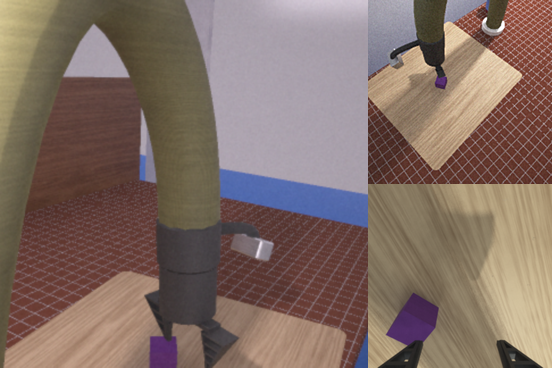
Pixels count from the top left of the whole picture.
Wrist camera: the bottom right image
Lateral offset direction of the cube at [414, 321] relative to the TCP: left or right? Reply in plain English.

To center on the cube at [414, 321], the arm must translate left.

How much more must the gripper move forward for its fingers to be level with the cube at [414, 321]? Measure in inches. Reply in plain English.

In the pointing direction, the distance still to close between the jaws and the cube at [414, 321] is 0.5 inches.

